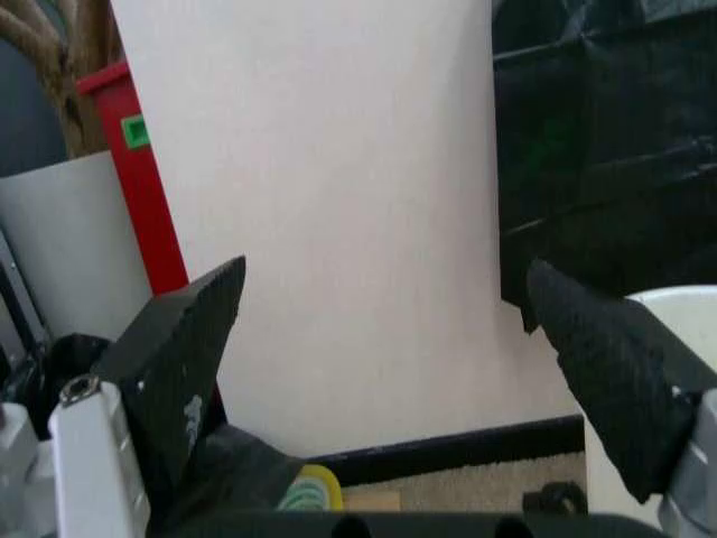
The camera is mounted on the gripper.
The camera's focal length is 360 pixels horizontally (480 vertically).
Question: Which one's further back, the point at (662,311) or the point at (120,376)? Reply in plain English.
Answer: It's the point at (662,311).

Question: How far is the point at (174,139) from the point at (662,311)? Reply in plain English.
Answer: About 61.6 cm.

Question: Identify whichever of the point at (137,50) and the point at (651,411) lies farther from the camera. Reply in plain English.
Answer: It would be the point at (137,50).

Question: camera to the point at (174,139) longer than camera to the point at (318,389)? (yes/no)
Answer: no

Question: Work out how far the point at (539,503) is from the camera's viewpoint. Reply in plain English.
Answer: I'd estimate 53.8 cm.

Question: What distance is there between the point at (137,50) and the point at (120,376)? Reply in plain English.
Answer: ~53.2 cm

